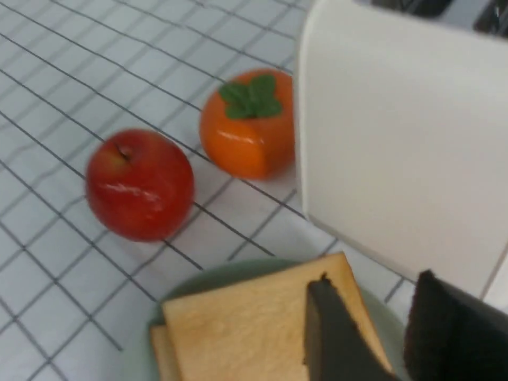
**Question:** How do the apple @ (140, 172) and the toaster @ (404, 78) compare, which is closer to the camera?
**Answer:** the toaster

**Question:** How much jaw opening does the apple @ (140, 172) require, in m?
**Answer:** 0.083 m

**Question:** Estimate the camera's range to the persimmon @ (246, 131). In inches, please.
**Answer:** 13.7 in

